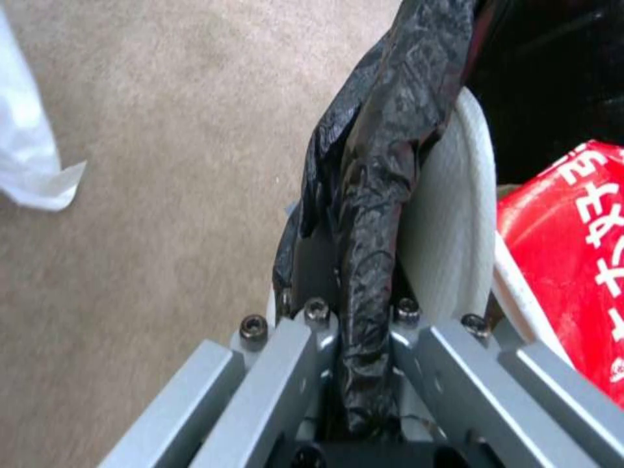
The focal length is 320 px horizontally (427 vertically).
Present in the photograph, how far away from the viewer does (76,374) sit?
0.366 metres

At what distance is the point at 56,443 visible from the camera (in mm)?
337

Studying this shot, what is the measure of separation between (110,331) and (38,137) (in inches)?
7.24

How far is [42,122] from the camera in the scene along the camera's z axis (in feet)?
1.149

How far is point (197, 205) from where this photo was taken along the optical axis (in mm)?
505

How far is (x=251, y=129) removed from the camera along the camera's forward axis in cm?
61.2

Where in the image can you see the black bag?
(364, 215)

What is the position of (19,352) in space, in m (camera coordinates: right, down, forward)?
(-0.329, 0.103, 0.357)

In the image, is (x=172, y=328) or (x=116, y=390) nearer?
(x=116, y=390)

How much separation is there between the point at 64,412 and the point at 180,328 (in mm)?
135

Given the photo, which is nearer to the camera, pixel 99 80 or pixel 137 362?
pixel 137 362

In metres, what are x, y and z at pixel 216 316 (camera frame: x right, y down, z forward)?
(-0.132, 0.089, 0.446)

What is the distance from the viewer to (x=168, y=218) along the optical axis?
479 millimetres

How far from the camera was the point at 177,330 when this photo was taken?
42.2 cm

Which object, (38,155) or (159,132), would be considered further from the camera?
(159,132)

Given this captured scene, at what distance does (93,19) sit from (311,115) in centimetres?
42.9

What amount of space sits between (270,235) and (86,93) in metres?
0.345

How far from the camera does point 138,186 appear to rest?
1.587 feet
